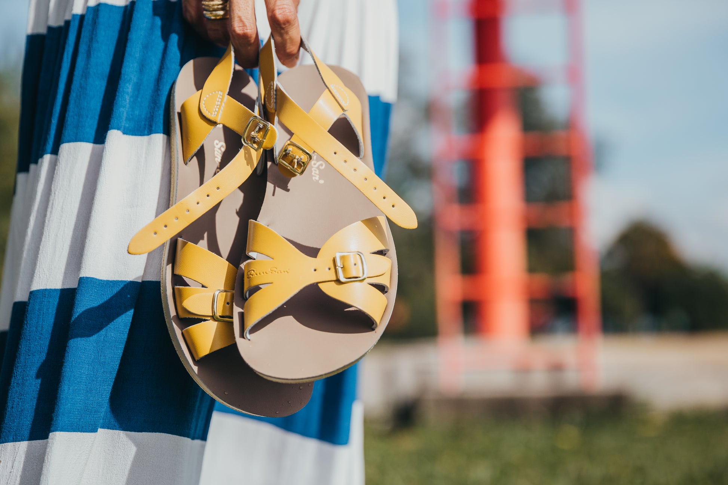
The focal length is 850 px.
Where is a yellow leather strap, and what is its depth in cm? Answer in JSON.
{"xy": [193, 141], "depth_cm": 57.6}
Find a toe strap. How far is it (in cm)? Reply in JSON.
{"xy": [324, 270], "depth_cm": 54.1}
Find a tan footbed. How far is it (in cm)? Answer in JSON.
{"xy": [223, 244], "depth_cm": 58.3}
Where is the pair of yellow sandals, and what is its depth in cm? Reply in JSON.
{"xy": [274, 232], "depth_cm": 54.5}
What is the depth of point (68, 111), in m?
0.59
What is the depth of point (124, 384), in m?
0.56
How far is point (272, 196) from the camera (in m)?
0.59
